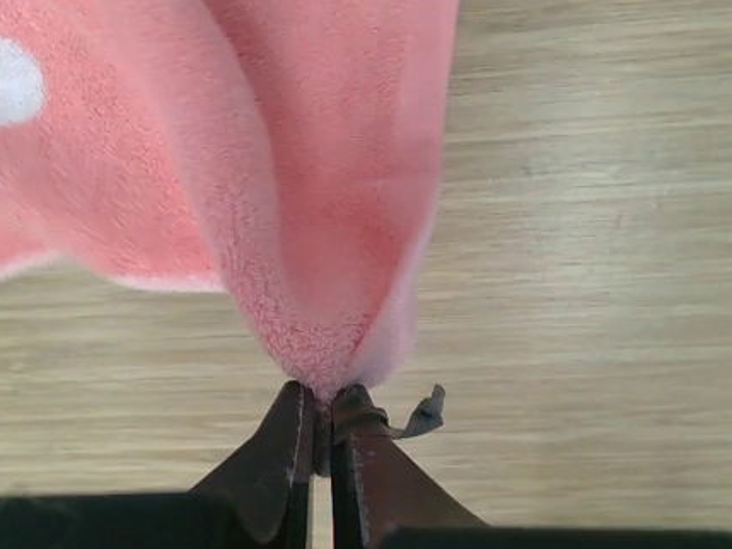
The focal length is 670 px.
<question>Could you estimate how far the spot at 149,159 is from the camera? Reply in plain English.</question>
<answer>Maybe 23.6 centimeters.</answer>
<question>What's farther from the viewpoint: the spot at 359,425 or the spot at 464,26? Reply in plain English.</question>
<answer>It's the spot at 464,26.</answer>
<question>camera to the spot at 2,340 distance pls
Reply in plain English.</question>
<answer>Maybe 26.3 centimeters.</answer>
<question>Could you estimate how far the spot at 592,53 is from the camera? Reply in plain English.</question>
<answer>22.7 centimeters from the camera.</answer>
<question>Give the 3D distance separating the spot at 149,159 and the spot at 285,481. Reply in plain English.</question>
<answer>About 17.5 centimeters, straight-line.</answer>
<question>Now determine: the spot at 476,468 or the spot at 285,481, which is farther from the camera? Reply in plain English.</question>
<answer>the spot at 476,468</answer>
